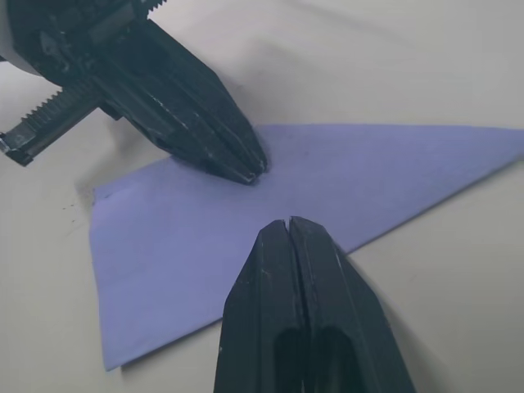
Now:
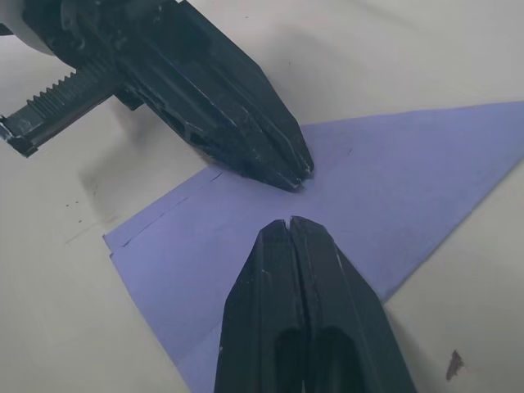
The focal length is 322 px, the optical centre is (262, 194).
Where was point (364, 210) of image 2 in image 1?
[308, 207]
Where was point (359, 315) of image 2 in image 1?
on the gripper
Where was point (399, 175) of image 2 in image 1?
[343, 174]
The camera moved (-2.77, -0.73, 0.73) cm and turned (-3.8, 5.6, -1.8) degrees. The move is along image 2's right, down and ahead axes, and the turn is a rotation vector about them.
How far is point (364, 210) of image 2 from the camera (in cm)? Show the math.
In image 1: (308, 207)
Lens distortion: small
With the camera's turn undone = (308, 207) rotated by (3.8, -5.6, 1.8) degrees = (276, 187)
Disparity in x = 276 - 364 = -88 px
Pixels from centre = 276 - 262 = 14 px
Depth = (focal length * move right - pixels from centre * move ahead) / disparity = (322 * (-2.77) - 14 * 0.73) / (-88) = (-891.94 - 10.22) / (-88) = -902.16 / (-88) = 10.3 cm
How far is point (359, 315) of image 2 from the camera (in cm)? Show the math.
In image 1: it moves with the camera, so can't triangulate
Depth ~ 6.0 cm
